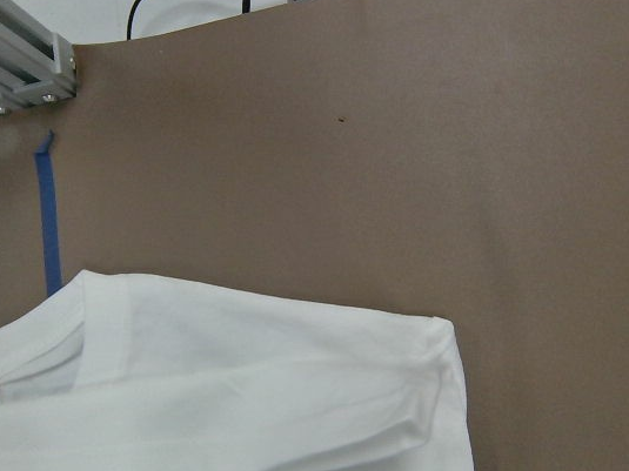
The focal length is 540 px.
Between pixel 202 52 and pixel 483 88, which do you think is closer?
pixel 483 88

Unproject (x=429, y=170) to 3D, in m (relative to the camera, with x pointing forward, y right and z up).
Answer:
(0.299, 0.063, 0.036)

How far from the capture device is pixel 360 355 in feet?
0.943

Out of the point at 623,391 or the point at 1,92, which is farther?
the point at 1,92

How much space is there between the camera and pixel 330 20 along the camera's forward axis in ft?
1.048

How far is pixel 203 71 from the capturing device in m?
0.327

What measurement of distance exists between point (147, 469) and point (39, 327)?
0.104m

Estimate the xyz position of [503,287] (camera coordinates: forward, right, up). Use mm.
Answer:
(285, 99, -27)

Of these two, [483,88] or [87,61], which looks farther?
[87,61]

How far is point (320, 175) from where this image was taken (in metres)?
0.308

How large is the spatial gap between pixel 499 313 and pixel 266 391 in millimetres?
130

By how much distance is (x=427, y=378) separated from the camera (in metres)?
0.279

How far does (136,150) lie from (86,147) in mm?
33

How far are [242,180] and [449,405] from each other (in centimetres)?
16.6

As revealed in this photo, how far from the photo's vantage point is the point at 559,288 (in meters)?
0.280

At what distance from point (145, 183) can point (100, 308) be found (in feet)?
0.251

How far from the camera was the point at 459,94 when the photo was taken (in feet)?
0.991

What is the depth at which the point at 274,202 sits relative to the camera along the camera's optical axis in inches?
12.19

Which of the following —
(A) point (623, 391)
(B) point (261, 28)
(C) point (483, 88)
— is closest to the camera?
(A) point (623, 391)

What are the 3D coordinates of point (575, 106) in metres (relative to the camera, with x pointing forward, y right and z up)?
(0.291, 0.140, 0.070)

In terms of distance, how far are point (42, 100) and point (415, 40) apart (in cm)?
22.7

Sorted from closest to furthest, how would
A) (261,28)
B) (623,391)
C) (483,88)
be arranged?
(623,391) < (483,88) < (261,28)

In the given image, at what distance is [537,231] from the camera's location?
0.286 metres
